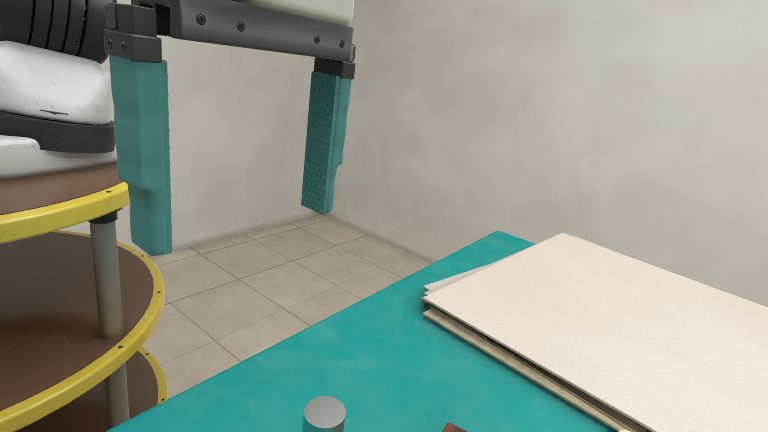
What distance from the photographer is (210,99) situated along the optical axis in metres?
2.18

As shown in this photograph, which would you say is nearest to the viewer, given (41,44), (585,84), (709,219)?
(41,44)

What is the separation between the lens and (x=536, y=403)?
493mm

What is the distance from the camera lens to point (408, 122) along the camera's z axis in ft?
8.21

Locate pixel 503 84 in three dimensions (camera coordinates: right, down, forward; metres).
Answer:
(0.585, -0.644, 2.126)

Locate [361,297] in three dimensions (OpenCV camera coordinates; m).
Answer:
(-0.109, 0.396, 2.107)

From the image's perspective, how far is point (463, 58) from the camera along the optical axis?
222.7 cm

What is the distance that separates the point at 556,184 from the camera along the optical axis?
206.0cm

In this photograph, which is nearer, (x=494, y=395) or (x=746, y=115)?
(x=494, y=395)

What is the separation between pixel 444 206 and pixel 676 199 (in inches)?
43.08

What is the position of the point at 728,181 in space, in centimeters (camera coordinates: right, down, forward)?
(132.1, -13.2, 166.5)

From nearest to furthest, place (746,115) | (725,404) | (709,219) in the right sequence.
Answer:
(725,404) < (746,115) < (709,219)

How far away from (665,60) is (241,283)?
80.88 inches

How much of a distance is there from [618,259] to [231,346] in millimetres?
1358

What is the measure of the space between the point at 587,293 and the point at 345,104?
0.60m

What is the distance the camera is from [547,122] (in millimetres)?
2033

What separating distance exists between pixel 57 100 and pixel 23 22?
0.09m

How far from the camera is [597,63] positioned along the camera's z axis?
1.86m

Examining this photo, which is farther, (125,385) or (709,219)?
(709,219)

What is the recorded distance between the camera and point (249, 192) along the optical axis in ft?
8.38

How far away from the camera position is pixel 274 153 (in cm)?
260.8

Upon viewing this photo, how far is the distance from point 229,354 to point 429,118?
1.56 m
